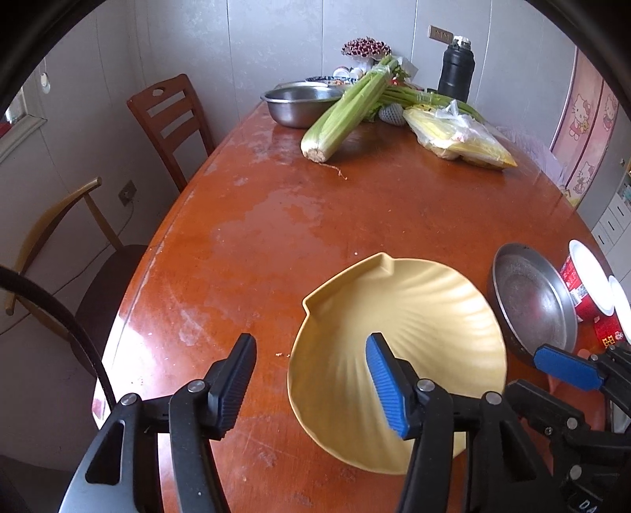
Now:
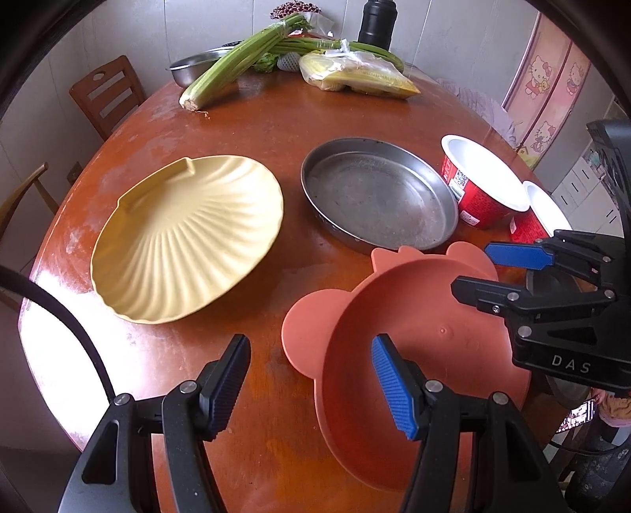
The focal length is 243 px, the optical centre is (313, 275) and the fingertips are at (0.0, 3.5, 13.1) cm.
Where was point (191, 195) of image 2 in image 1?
[388, 303]
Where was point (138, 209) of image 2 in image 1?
[327, 313]
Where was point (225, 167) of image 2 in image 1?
[427, 274]
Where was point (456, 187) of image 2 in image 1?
[577, 296]
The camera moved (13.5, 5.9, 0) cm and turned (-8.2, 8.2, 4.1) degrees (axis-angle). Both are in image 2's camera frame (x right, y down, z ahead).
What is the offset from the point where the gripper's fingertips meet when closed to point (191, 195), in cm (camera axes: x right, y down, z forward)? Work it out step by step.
Match in image 1: (388, 303)
Lens distortion: too large to triangulate
Estimated depth ≈ 17.9 cm
Right of the camera ≈ -10.3 cm
Down from the camera ≈ -6.8 cm
Offset = (right, down, depth) - fingertips = (-10.3, -6.8, 17.9) - (0.0, 3.5, 13.1) = (-10.3, -10.3, 4.8) cm
Would the fingertips close on that exact spot? no
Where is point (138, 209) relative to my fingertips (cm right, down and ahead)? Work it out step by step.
Match in image 1: (327, 313)
Lens distortion: too large to triangulate
Estimated depth ≈ 16.1 cm
Right of the camera ≈ -14.8 cm
Down from the camera ≈ -5.6 cm
Offset = (right, down, depth) - fingertips = (-14.8, -5.6, 16.1) - (0.0, 3.5, 13.1) = (-14.8, -9.1, 3.0) cm
Would the fingertips close on that exact spot? no
